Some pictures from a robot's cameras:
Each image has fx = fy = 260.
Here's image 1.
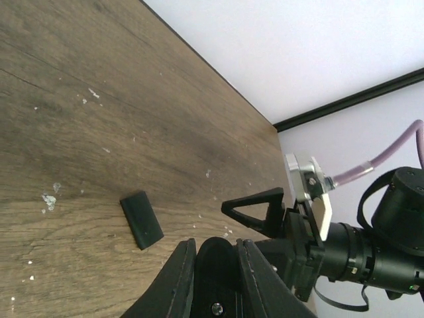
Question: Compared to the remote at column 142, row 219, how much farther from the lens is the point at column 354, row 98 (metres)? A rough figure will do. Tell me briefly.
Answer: Something like 0.57 m.

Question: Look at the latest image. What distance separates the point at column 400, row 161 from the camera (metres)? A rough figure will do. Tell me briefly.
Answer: Roughly 0.77 m.

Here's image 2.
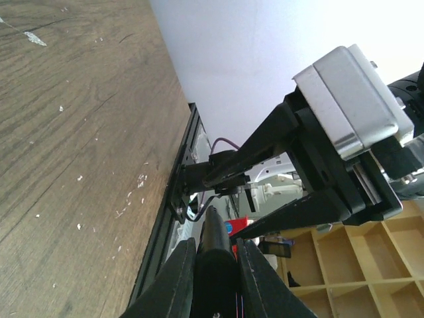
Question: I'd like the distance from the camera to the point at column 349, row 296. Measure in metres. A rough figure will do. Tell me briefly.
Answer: The point at column 349, row 296 sits about 3.22 m away.

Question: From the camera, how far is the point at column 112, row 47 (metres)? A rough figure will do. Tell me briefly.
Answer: It's roughly 0.40 m from the lens.

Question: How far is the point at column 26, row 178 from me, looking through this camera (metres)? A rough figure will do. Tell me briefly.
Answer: Maybe 0.22 m.

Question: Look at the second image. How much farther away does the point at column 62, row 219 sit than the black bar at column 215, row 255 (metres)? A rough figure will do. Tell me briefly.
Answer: Looks like 0.18 m.

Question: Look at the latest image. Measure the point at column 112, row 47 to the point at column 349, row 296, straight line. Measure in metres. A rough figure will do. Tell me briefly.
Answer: About 3.86 m.

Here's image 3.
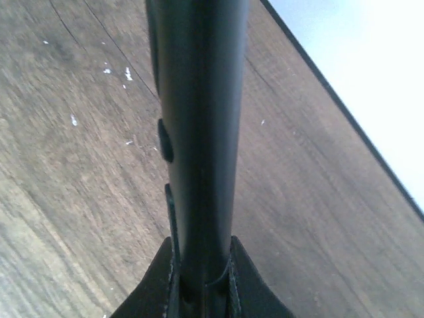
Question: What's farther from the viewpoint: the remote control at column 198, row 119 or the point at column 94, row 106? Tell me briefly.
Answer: The point at column 94, row 106.

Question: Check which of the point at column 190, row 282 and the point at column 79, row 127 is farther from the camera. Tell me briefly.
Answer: The point at column 79, row 127, I'd say.

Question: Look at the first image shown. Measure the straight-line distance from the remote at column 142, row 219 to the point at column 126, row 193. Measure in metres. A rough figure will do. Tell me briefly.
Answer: Close to 0.04 m.

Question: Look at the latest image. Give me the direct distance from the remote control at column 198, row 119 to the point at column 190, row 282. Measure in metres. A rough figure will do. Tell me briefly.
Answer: roughly 0.04 m

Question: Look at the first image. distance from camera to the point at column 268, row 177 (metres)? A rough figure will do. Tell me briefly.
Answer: Roughly 0.74 m from the viewpoint.

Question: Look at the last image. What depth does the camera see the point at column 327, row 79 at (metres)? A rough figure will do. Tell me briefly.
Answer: Its depth is about 0.40 m.

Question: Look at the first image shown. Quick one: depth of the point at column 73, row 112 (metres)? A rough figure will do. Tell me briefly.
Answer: 0.28 m.

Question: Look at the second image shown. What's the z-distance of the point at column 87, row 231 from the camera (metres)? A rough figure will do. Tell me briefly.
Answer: About 0.28 m from the camera.

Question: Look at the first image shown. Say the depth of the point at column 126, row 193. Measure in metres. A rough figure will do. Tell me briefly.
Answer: The point at column 126, row 193 sits about 0.30 m away.

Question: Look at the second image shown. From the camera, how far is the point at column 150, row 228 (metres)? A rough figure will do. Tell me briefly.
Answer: I'd say 0.41 m.

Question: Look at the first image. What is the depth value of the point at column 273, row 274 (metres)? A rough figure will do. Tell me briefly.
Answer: Approximately 0.07 m.

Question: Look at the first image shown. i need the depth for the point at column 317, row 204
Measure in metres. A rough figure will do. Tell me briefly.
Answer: Looks like 0.25 m.

